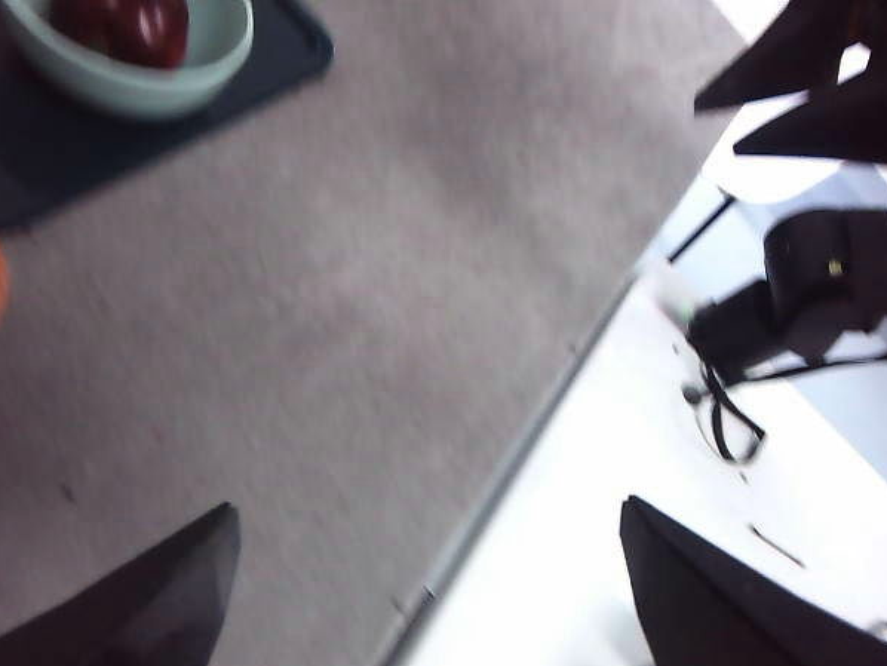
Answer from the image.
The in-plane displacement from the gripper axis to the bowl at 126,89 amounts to 0.146 m to the left and 0.077 m up.
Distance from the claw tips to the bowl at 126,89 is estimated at 0.291 m.
